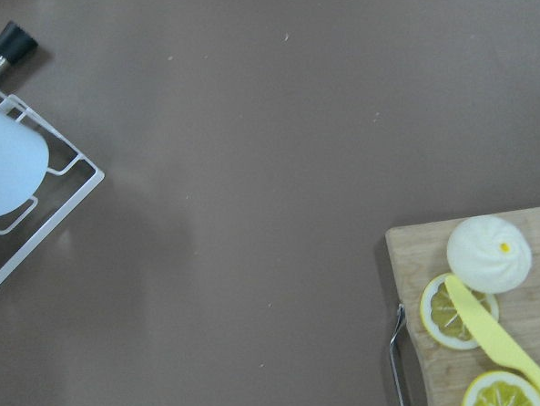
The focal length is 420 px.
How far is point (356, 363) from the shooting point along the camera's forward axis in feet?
1.102

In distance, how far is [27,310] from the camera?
0.369m

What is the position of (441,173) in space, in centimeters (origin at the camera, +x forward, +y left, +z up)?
(37.2, -15.1, 2.6)

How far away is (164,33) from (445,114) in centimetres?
28.9

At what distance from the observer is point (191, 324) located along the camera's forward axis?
0.354m

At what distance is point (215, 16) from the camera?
43.6cm

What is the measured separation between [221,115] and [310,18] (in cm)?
13.6

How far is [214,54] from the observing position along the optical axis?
1.391ft

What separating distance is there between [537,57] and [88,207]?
44.2cm

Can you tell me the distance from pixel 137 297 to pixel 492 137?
34.2 cm

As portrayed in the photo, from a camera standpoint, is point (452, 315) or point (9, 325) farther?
point (9, 325)

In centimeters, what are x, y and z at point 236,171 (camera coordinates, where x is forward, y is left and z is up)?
(38.8, 3.1, 2.9)

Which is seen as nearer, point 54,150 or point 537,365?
point 537,365

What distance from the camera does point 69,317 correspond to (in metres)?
0.364

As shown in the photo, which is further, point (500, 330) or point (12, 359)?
point (12, 359)

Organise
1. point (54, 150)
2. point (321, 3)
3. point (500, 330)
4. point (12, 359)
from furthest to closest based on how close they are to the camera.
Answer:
point (321, 3)
point (54, 150)
point (12, 359)
point (500, 330)

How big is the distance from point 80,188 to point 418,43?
0.349m

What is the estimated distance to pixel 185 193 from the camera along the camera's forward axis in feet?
1.267

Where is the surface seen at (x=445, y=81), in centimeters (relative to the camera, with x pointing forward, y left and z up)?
(39.6, -16.5, 11.4)

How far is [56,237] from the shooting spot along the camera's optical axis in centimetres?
38.4

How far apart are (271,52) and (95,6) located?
20.0 centimetres

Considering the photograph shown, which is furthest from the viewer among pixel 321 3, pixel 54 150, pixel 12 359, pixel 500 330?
pixel 321 3

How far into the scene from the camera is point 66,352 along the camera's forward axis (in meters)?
0.357
